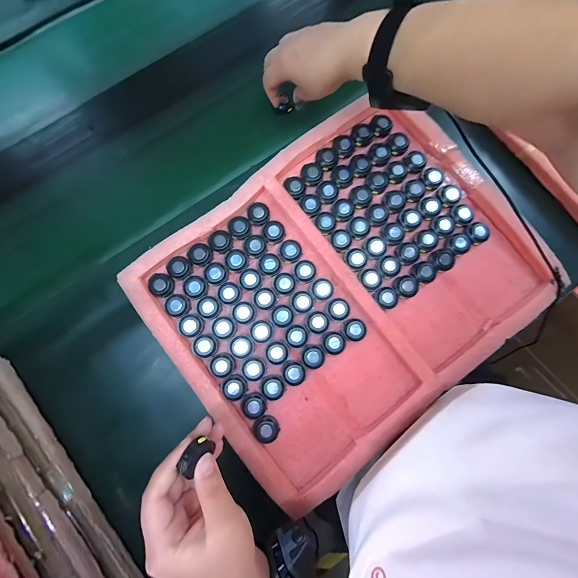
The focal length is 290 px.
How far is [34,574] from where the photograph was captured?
0.838 ft

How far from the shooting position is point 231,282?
0.36 metres

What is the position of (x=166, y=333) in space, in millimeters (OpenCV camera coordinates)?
(-147, 54, 344)

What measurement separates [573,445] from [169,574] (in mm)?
284

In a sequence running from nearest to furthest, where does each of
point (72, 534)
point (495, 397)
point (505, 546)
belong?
1. point (505, 546)
2. point (495, 397)
3. point (72, 534)

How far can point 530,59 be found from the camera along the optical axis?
20.9cm

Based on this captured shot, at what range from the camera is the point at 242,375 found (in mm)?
351

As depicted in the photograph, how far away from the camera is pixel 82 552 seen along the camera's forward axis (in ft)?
0.96

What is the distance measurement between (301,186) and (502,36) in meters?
0.23

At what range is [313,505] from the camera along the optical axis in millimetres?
330

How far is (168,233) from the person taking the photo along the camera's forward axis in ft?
1.33

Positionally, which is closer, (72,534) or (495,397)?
(495,397)

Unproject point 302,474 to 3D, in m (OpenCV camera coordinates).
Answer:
(0.016, 0.220, 0.341)

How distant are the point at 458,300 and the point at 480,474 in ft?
0.71

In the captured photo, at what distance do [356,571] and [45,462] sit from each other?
346 millimetres

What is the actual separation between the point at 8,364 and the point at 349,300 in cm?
43.9

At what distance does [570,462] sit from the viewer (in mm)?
183

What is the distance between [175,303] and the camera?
1.158ft

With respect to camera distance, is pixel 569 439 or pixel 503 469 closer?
pixel 569 439

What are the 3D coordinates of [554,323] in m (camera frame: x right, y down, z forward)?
(0.534, 0.070, 0.578)

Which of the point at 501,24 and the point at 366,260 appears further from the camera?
the point at 366,260

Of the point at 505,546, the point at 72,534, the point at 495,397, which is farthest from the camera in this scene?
the point at 72,534

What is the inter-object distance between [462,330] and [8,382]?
1.870 ft
